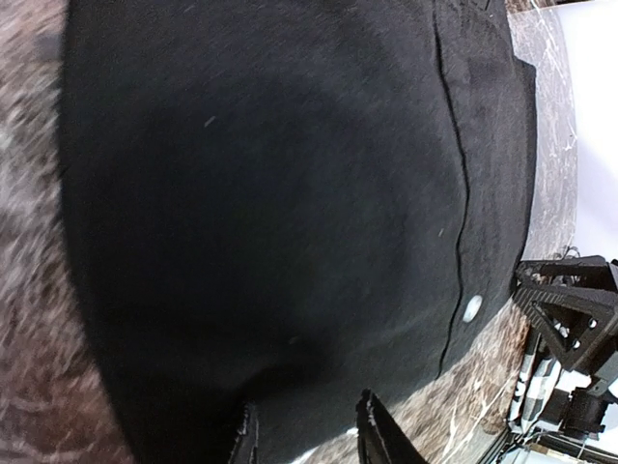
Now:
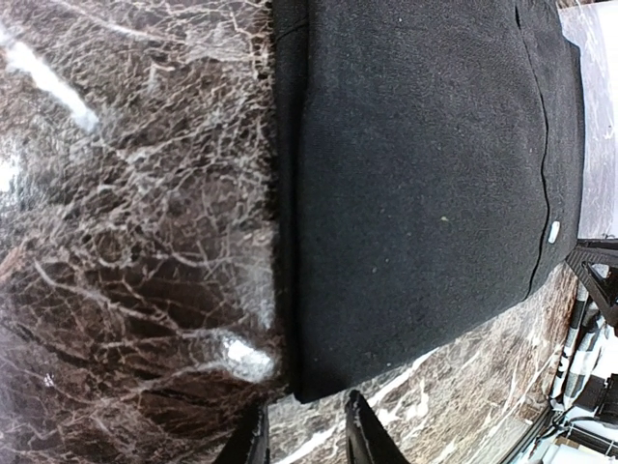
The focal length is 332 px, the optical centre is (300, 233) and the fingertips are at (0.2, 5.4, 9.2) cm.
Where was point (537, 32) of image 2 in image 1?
[473, 59]
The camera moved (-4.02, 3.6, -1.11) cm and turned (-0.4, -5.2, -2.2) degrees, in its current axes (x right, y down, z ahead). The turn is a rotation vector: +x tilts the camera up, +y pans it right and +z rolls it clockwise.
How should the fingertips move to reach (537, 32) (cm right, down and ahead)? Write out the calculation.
Match in image 1: (473, 59)
Lens distortion: too large to triangulate
Estimated depth ~ 14.4 cm
Right of the camera ~ 14.9 cm
Down from the camera ~ -12.6 cm
From the fingertips = (right, down, depth) - fingertips = (14.9, -12.6, 14.4) - (0.2, 5.4, 9.2) = (14.7, -18.0, 5.2) cm
Between the fingers? no
